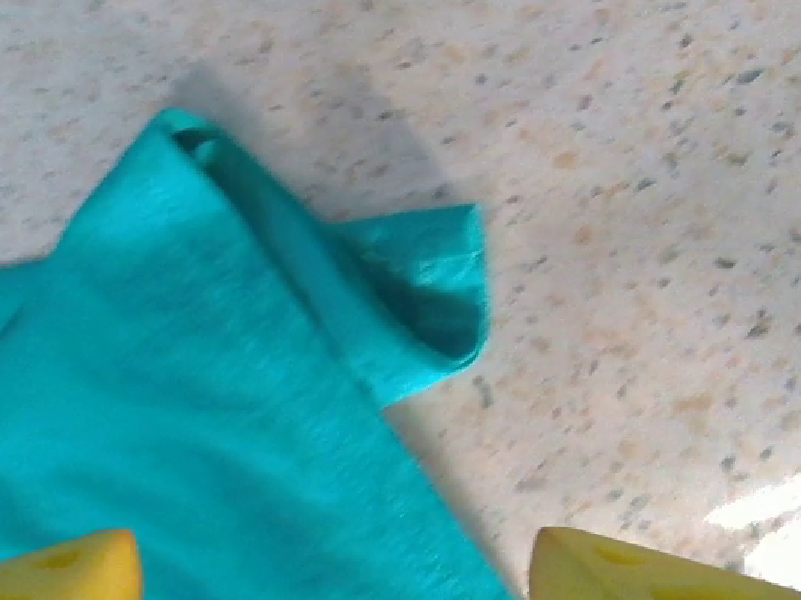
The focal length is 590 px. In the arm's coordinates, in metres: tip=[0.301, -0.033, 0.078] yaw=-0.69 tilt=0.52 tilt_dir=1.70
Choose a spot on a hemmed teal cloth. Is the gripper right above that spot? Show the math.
Hemmed teal cloth: pixel (177, 380)
Going straight down, the gripper lands at: (432, 447)
Error right in the image ≈ -0.067 m
Error up in the image ≈ 0.016 m
Image right, in the arm's axes = (cos(yaw), sin(yaw)) = (cos(-0.69), sin(-0.69)) = (0.771, -0.637)
Image up, in the arm's axes = (-sin(yaw), cos(yaw)) = (0.637, 0.771)
Move = error right × image right + error up × image up = -0.067 × (0.771, -0.637) + 0.016 × (0.637, 0.771) = (-0.041, 0.055) m
Target = tip + move = (0.301, -0.033) + (-0.041, 0.055) = (0.260, 0.022) m
Distance to move = √((-0.041)² + 0.055²) = 0.069 m
Lined up (within 0.02 m)? 0.069 ≥ 0.02, so no
